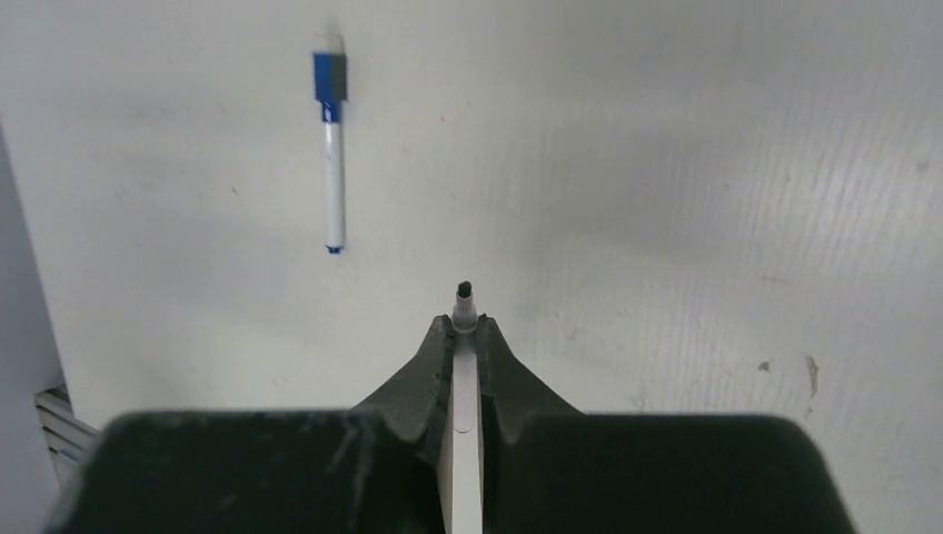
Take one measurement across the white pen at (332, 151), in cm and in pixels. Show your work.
Real size ≈ 11.2 cm
Edges: (328, 37), (337, 252)
Apparent size = √((337 − 328)² + (252 − 37)²) = 215 px
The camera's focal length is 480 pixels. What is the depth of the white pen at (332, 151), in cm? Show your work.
Depth = focal length × real size ÷ apparent size = 480 × 11.2 ÷ 215 = 25.0 cm
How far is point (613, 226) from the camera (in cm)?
20.4
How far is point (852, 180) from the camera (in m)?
0.16
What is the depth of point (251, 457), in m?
0.03
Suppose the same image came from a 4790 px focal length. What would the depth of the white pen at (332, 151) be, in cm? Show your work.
Depth = focal length × real size ÷ apparent size = 4790 × 11.2 ÷ 215 = 249.5 cm
